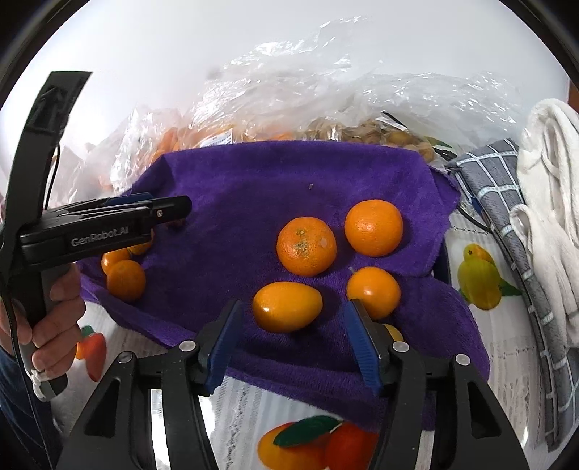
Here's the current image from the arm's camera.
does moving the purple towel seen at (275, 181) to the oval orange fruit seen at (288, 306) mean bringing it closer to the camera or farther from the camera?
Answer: Closer.
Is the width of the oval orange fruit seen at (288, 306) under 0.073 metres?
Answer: Yep.
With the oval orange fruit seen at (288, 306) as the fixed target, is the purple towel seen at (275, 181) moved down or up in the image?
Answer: Down.
